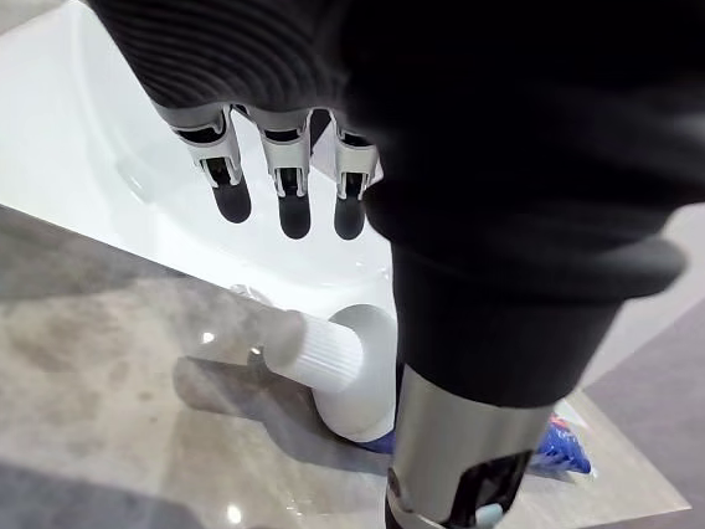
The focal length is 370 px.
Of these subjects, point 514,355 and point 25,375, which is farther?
point 25,375

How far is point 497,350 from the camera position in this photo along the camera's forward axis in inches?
2.35

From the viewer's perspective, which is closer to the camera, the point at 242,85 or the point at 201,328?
the point at 242,85

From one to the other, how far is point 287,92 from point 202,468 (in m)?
0.099

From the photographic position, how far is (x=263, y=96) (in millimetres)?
86

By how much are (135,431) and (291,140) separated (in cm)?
10.5

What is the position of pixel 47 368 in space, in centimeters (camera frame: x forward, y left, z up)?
(10.0, 8.0, -2.7)

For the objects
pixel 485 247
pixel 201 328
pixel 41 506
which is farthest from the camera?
pixel 201 328

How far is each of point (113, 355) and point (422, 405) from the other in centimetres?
9.5

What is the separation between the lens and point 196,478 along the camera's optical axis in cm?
10.0

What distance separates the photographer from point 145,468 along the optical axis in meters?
0.095

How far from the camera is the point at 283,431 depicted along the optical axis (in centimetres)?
12.7

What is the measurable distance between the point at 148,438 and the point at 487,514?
8.7 cm

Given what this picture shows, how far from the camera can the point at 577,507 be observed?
0.231 m

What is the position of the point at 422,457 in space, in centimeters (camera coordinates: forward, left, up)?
(7.1, -1.4, -3.8)

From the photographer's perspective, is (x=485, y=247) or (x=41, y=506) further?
(x=41, y=506)

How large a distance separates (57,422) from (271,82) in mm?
94

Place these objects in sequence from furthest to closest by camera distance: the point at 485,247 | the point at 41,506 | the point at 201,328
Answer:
the point at 201,328
the point at 41,506
the point at 485,247

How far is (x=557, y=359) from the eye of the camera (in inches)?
2.41

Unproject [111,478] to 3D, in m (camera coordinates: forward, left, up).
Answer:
(0.089, 0.057, -0.051)

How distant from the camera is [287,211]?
0.181 m

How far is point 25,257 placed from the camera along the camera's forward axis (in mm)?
123
